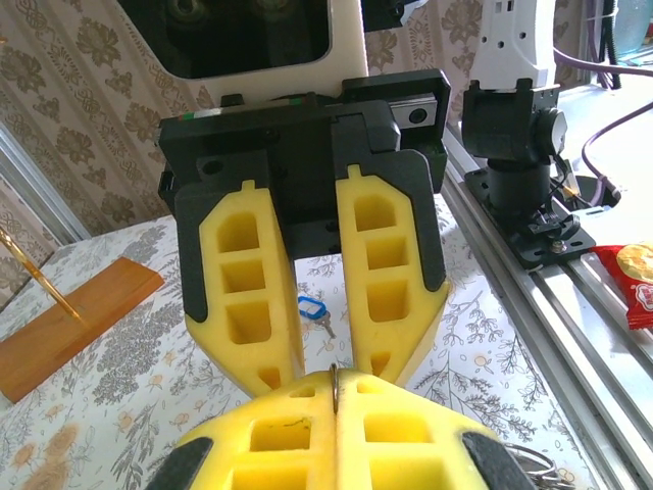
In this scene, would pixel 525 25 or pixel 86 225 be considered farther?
pixel 86 225

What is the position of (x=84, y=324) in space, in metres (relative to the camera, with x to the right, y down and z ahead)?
(-0.313, 0.100, 0.502)

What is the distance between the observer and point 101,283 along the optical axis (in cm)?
57.3

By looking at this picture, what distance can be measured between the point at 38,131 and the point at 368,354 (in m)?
0.829

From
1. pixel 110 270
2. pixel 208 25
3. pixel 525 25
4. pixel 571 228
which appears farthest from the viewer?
pixel 110 270

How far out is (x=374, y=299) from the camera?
0.104 metres

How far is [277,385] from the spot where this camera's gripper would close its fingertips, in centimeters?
1.5

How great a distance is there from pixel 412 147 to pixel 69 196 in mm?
837

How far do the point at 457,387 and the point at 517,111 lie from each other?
0.245m

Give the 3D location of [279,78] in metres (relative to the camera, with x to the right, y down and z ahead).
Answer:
(-0.015, -0.050, 0.119)

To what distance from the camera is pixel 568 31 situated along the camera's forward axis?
1.986 feet

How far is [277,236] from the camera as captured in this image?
0.357 feet

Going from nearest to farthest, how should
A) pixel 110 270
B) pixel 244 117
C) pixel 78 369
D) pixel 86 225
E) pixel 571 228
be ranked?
pixel 244 117
pixel 571 228
pixel 78 369
pixel 110 270
pixel 86 225

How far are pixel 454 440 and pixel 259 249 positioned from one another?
0.064m

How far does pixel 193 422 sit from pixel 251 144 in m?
0.318

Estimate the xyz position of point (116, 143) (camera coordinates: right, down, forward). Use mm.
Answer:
(-385, -184, 712)

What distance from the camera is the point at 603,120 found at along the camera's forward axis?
1.843 ft

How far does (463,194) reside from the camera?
0.516 meters

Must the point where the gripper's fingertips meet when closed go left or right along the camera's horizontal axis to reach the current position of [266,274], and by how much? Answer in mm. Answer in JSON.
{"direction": "left", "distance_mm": 18}

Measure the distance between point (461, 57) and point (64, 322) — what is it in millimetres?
703

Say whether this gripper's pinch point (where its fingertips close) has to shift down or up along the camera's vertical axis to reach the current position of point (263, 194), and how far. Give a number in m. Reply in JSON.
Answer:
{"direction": "up", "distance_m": 0.048}

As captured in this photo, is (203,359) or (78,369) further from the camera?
(78,369)

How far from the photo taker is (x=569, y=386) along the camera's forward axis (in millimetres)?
286

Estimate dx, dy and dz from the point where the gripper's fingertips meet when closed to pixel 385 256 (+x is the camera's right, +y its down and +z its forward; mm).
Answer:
(13, -31, 13)

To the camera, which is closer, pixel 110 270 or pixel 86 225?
pixel 110 270

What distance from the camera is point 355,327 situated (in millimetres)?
97

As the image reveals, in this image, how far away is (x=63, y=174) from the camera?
0.747 meters
